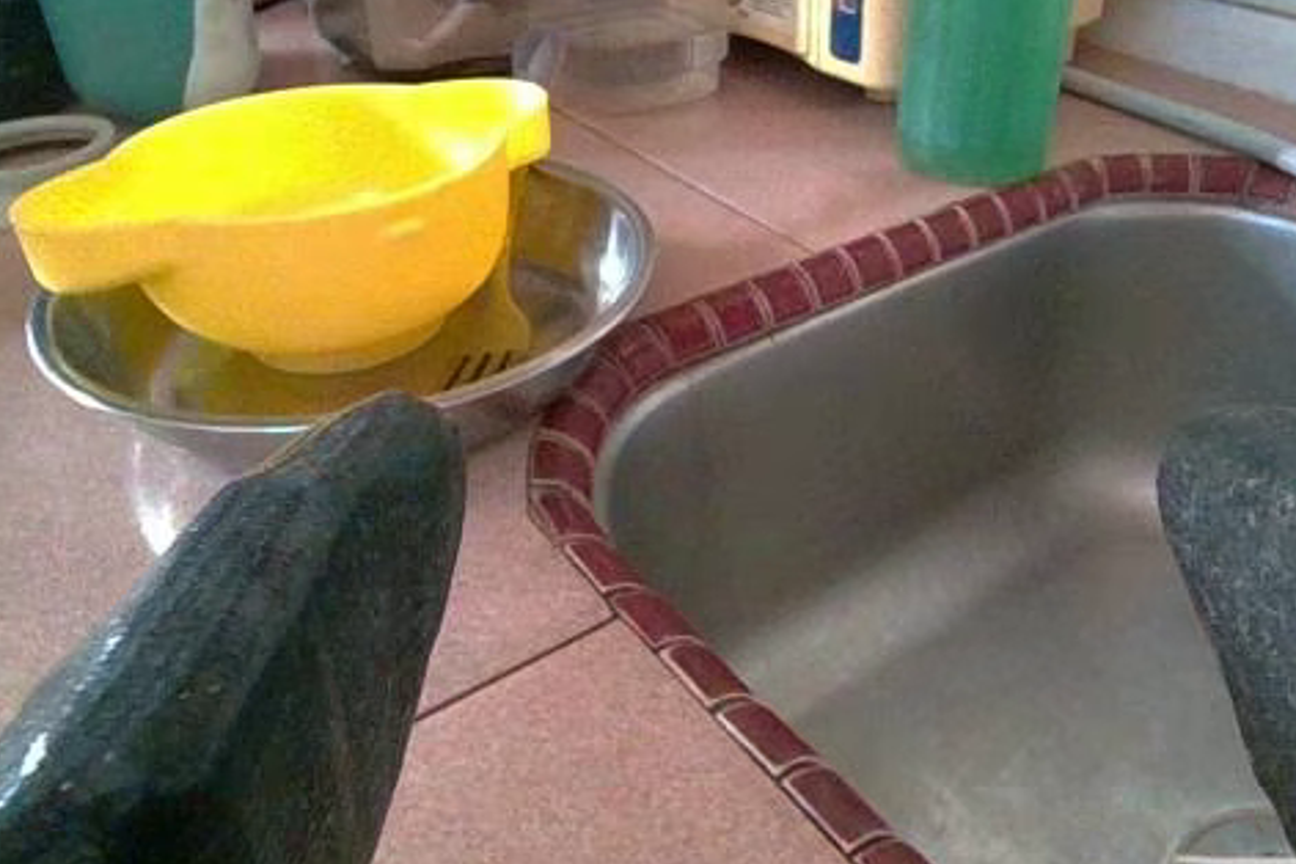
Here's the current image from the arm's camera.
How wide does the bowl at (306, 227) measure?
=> 11 cm.
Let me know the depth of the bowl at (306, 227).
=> 26 cm.
